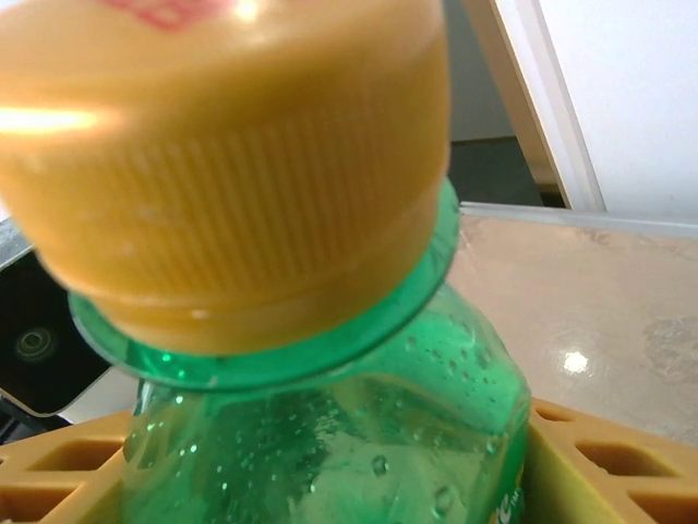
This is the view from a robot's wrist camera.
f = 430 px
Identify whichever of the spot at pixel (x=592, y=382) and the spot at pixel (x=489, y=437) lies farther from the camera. The spot at pixel (x=592, y=382)
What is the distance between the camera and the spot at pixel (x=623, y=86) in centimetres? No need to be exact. 56 cm
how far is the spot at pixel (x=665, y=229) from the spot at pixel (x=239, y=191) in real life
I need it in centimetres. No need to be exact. 65 cm
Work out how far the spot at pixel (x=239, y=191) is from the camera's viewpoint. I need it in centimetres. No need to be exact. 5 cm
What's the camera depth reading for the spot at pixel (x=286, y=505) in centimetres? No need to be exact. 6 cm
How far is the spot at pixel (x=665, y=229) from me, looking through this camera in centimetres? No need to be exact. 54 cm
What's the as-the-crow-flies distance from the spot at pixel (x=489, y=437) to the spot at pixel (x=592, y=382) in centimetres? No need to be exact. 45 cm
